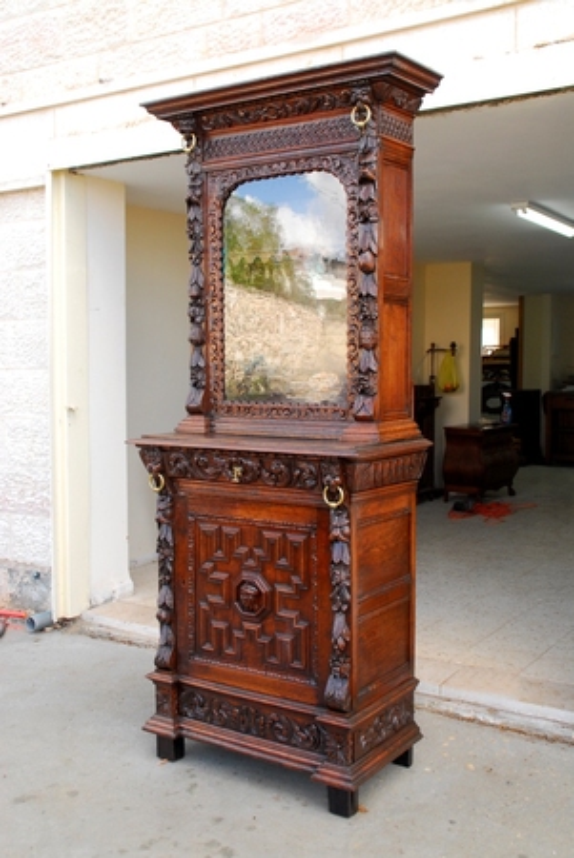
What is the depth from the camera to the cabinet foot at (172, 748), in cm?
320.3
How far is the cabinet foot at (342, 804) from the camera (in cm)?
288.5
